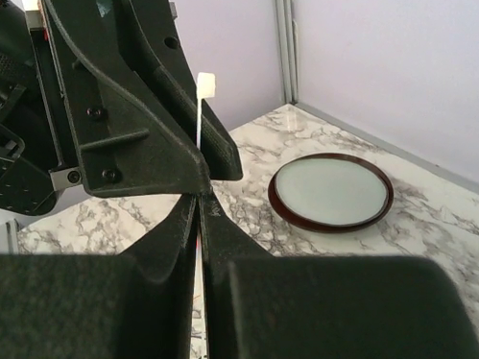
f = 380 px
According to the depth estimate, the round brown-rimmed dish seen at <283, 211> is 62.4 cm from the camera.
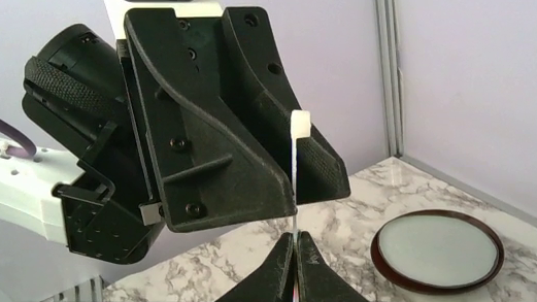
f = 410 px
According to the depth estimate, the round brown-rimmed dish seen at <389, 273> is 62.6 cm from the camera.
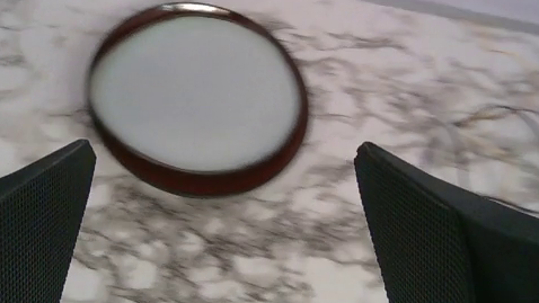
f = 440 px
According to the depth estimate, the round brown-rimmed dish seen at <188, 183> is 34.8 cm from the camera.
